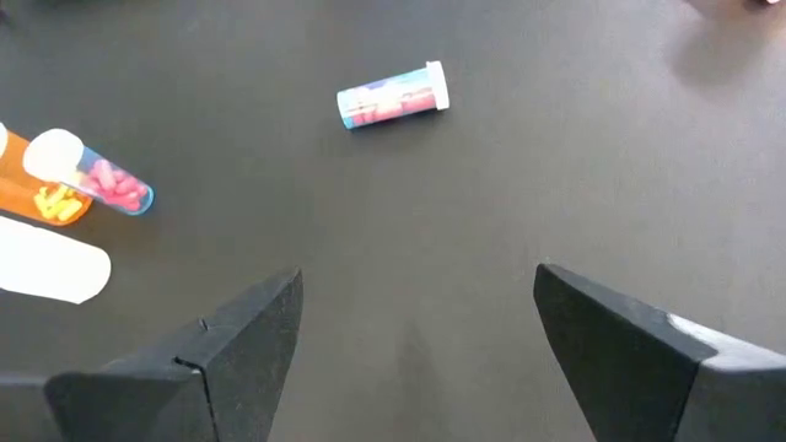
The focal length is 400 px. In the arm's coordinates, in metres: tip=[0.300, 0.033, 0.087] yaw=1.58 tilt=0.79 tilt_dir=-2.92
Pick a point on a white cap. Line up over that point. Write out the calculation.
White cap: pixel (55, 149)
Spot straight below the gripper: (453, 332)
Offset right in the image ≈ -0.188 m
Offset up in the image ≈ 0.086 m
Image right, in the arm's axes = (cos(yaw), sin(yaw)) = (cos(1.58), sin(1.58)) = (-0.009, 1.000)
Image up, in the arm's axes = (-sin(yaw), cos(yaw)) = (-1.000, -0.009)
Move = offset right × image right + offset up × image up = -0.188 × (-0.009, 1.000) + 0.086 × (-1.000, -0.009) = (-0.084, -0.189) m
Target = tip + move = (0.300, 0.033) + (-0.084, -0.189) = (0.216, -0.156) m
Distance to move = √((-0.084)² + (-0.189)²) = 0.207 m
Already lined up (within 0.02 m)? 0.207 ≥ 0.02, so no
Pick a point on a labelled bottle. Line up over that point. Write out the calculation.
Labelled bottle: pixel (33, 198)
Spot straight below the gripper: (453, 332)
Offset right in the image ≈ -0.241 m
Offset up in the image ≈ 0.079 m
Image right, in the arm's axes = (cos(yaw), sin(yaw)) = (cos(1.58), sin(1.58)) = (-0.009, 1.000)
Image up, in the arm's axes = (-sin(yaw), cos(yaw)) = (-1.000, -0.009)
Move = offset right × image right + offset up × image up = -0.241 × (-0.009, 1.000) + 0.079 × (-1.000, -0.009) = (-0.077, -0.242) m
Target = tip + move = (0.300, 0.033) + (-0.077, -0.242) = (0.223, -0.209) m
Distance to move = √((-0.077)² + (-0.242)²) = 0.254 m
Already lined up (within 0.02 m)? 0.254 ≥ 0.02, so no
